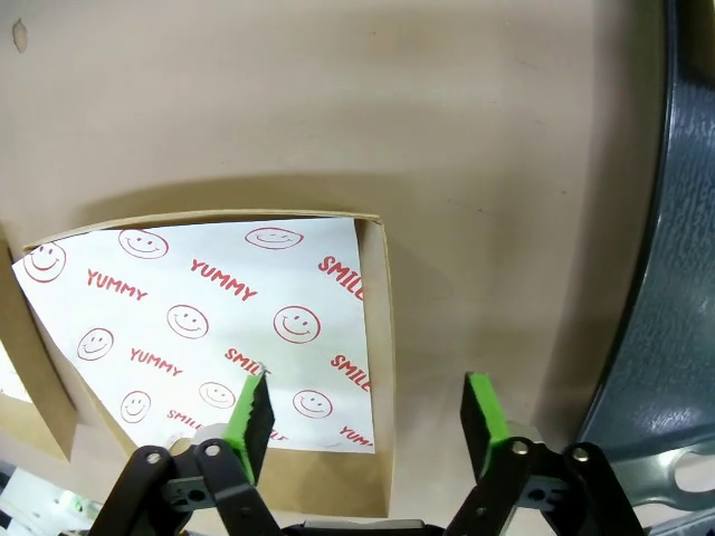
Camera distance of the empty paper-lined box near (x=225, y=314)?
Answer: Its depth is about 15.2 cm.
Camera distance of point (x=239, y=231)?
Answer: Its depth is about 12.1 cm.
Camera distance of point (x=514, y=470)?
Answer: Its depth is about 8.4 cm.
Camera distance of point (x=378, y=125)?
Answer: Its depth is about 11.7 cm.
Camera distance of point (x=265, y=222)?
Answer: Its depth is about 11.7 cm.
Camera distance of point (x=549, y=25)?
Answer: Its depth is about 9.6 cm.
